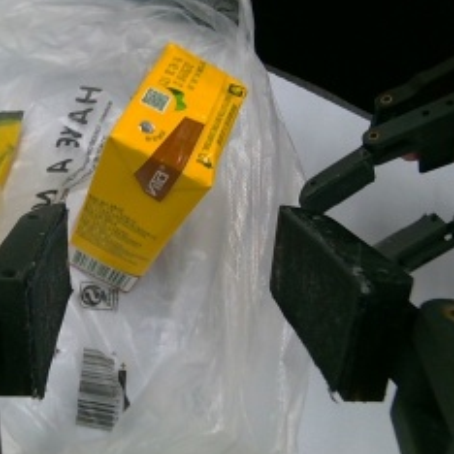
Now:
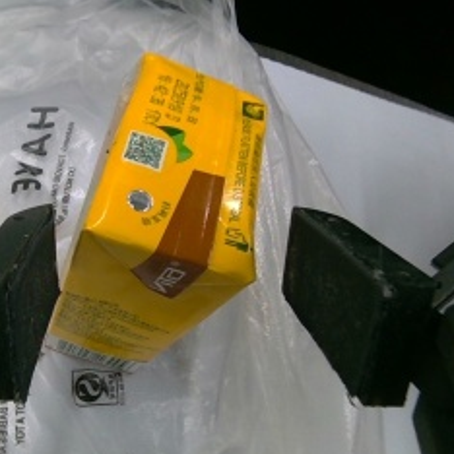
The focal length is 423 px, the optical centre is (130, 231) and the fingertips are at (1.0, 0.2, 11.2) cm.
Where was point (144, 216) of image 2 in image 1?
[147, 136]
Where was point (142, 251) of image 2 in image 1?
[142, 156]
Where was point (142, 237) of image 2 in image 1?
[143, 147]
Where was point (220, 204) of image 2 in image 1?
[198, 139]
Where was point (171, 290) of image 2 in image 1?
[159, 193]
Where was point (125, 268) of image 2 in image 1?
[130, 172]
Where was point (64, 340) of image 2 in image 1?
[80, 250]
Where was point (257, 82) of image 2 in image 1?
[262, 93]
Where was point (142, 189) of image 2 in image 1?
[149, 120]
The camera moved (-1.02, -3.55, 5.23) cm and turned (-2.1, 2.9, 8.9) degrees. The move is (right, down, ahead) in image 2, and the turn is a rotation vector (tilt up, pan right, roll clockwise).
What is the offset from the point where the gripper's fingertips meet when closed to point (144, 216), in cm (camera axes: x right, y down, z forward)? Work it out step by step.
Same point in image 1: (147, 136)
Lens distortion: small
With the camera's turn undone = (147, 136) rotated by (2.1, -2.9, -8.9) degrees = (109, 120)
Parallax in y = 120 - 216 = -96 px
Pixels from centre = 120 - 231 = -111 px
Depth = (focal length × move down - pixels from centre × move ahead) / parallax = (423 × (-3.55) - (-111) × 5.23) / (-96) = (-1501.65 - (-580.53)) / (-96) = -921.12 / (-96) = 9.6 cm
Right of the camera = (x - centre x) × depth / focal length = (144 - 130) × 9.6 / 423 = 0.3 cm
Down from the camera = (y - centre y) × depth / focal length = (216 - 231) × 9.6 / 423 = -0.3 cm
Offset = (right, down, depth) - fingertips = (0.3, -0.3, 9.6) - (1.0, 0.2, 11.2) = (-0.7, -0.5, -1.6) cm
Between the fingers? yes
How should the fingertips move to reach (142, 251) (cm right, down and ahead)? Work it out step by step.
Same point in image 1: (142, 156)
Lens distortion: small
With the camera's turn undone = (142, 156) rotated by (2.1, -2.9, -8.9) degrees = (108, 141)
Parallax in y = 141 - 251 = -110 px
Pixels from centre = 141 - 231 = -90 px
Depth = (focal length × move down - pixels from centre × move ahead) / parallax = (423 × (-3.55) - (-90) × 5.23) / (-110) = (-1501.65 - (-470.7)) / (-110) = -1030.95 / (-110) = 9.4 cm
Right of the camera = (x - centre x) × depth / focal length = (142 - 130) × 9.4 / 423 = 0.3 cm
Down from the camera = (y - centre y) × depth / focal length = (251 - 231) × 9.4 / 423 = 0.4 cm
Offset = (right, down, depth) - fingertips = (0.3, 0.4, 9.4) - (1.0, 0.2, 11.2) = (-0.7, 0.2, -1.8) cm
Between the fingers? yes
